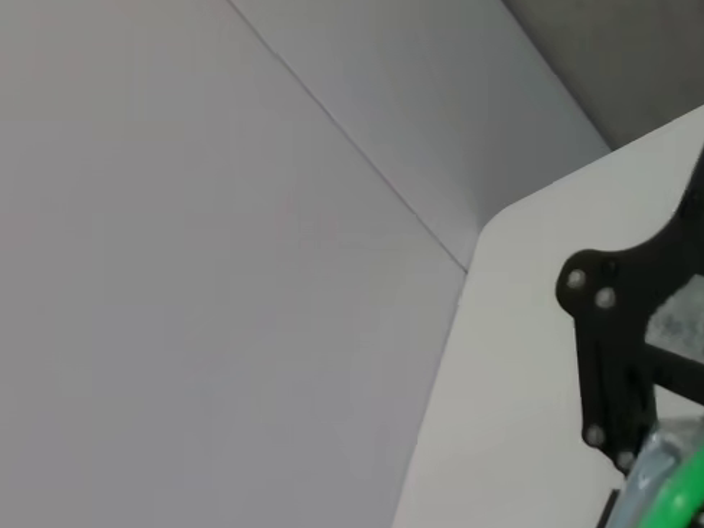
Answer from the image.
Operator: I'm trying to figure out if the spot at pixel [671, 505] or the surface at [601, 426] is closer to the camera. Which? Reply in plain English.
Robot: The nearer one is the spot at pixel [671, 505].
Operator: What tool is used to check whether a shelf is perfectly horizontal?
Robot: A spirit level
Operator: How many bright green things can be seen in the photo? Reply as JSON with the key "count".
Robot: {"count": 1}
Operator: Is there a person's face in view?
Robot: No, there is no face in view.
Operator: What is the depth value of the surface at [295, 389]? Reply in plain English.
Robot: The camera is 51.2 cm from the surface at [295, 389].
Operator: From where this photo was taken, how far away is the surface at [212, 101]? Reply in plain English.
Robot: Depth: 55.5 cm.
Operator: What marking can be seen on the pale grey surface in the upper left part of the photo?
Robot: A thin, dark line like a seam runs diagonally across it.
